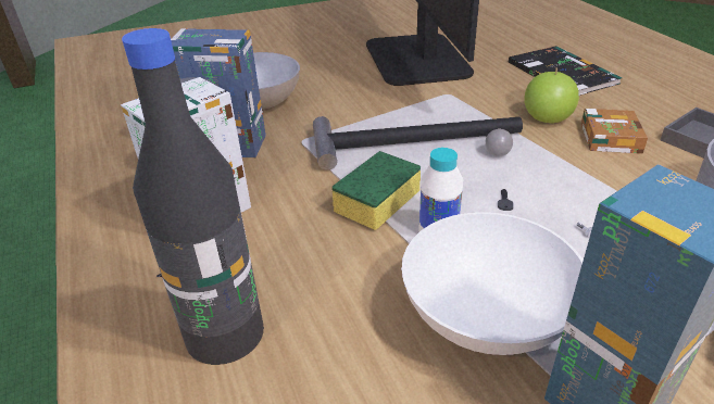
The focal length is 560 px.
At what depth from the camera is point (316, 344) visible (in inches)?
21.60

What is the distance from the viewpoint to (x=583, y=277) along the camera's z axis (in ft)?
1.287

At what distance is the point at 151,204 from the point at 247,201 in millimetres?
295

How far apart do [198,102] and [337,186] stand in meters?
0.185

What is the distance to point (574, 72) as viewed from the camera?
3.322 ft

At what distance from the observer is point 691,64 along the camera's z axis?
1.055 m

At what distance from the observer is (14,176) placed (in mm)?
2125

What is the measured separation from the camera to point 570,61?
1052 millimetres

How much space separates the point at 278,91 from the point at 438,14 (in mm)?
290

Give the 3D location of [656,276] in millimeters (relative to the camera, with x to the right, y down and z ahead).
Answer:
(188, 47, 341)

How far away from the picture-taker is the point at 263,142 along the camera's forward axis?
2.830 feet

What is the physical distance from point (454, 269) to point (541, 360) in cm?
13.2

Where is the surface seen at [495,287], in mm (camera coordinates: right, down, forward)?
(147, 91, 591)

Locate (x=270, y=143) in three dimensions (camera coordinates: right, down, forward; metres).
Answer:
(-0.131, -0.088, 0.859)

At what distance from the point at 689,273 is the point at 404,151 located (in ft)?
1.743

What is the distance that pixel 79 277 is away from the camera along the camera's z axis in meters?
0.639

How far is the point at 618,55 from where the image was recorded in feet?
3.598
